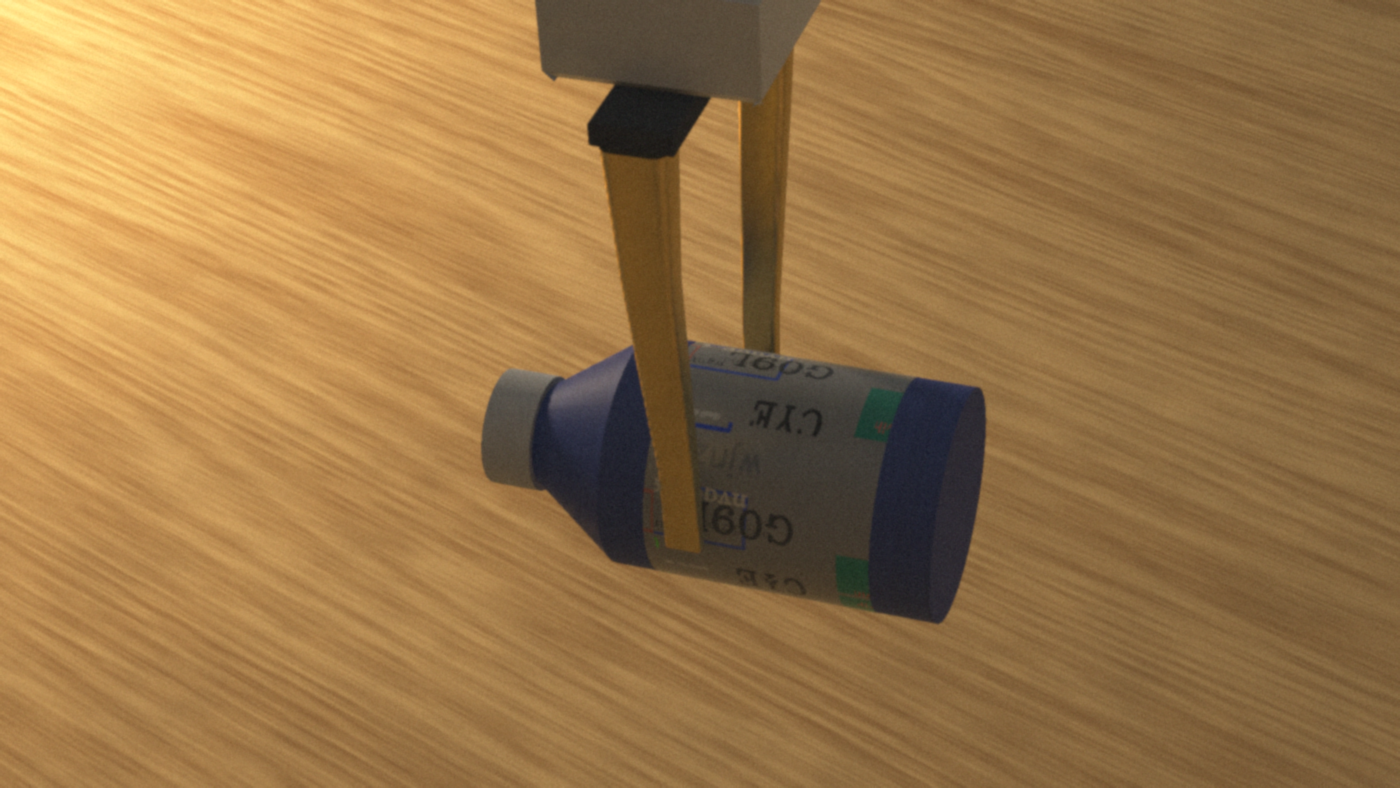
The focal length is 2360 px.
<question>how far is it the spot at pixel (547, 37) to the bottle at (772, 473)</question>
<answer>About 12.6 cm.</answer>
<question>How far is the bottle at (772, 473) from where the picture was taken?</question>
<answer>Close to 56.1 cm.</answer>
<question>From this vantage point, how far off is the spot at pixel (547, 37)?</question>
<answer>The camera is 49.1 cm from the spot at pixel (547, 37).</answer>
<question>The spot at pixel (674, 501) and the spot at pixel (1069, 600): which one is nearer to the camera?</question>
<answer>The spot at pixel (674, 501) is closest.</answer>
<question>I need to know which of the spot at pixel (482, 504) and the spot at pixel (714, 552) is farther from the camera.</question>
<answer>I'd go with the spot at pixel (482, 504).</answer>
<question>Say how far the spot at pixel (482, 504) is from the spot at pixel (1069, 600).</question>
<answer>Just about 27.2 cm.</answer>
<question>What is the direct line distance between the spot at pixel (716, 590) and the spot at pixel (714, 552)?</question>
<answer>About 48.2 cm, straight-line.</answer>
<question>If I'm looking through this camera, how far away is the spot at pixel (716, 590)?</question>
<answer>Approximately 105.2 cm.</answer>
